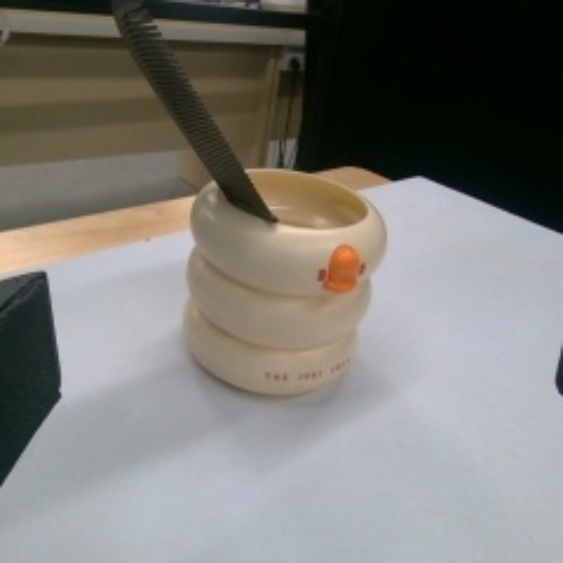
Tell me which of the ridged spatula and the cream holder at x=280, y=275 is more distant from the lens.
cream holder
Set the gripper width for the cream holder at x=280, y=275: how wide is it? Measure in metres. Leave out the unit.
0.095
